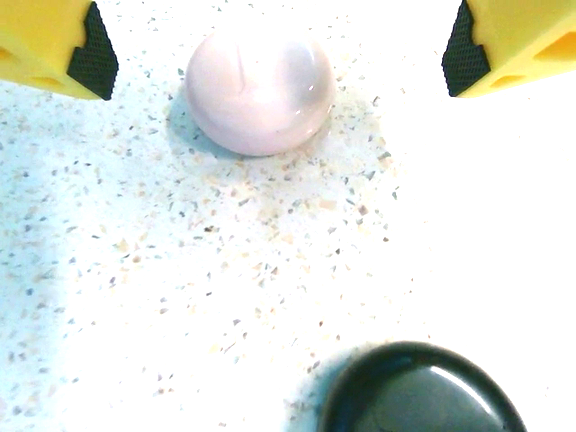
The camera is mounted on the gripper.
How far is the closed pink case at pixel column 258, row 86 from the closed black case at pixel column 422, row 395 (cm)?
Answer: 9.6
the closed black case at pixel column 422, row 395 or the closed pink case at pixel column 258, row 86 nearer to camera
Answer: closed black case
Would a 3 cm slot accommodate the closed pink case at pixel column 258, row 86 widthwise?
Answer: No
